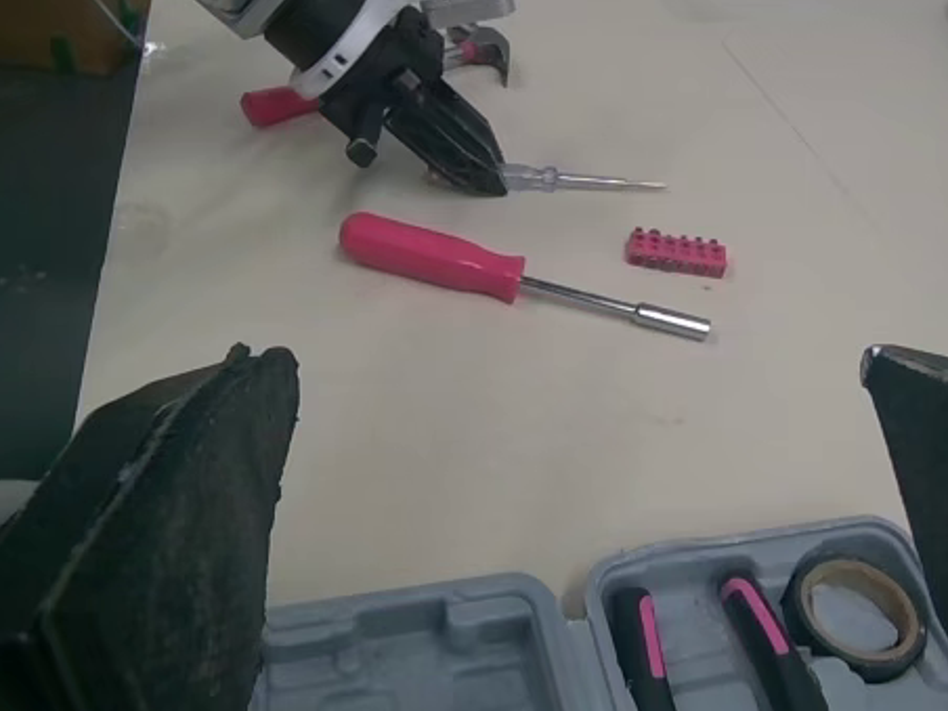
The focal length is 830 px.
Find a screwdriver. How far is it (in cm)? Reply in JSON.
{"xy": [386, 244], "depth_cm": 36.4}
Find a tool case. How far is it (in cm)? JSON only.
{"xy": [451, 705], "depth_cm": 23.2}
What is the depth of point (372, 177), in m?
0.419
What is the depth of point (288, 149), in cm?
42.9
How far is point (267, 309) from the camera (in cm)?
34.8
